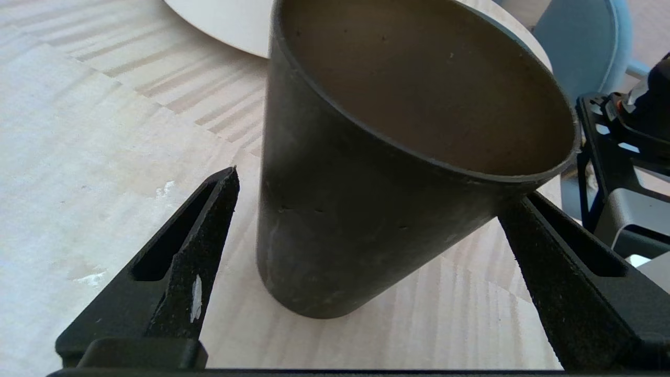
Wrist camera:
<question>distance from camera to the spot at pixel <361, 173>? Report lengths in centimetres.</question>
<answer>8.5</answer>
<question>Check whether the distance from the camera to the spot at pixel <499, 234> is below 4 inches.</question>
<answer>No.</answer>
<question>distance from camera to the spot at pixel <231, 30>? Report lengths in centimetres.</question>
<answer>23.4</answer>
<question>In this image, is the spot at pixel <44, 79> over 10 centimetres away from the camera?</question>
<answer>Yes.</answer>
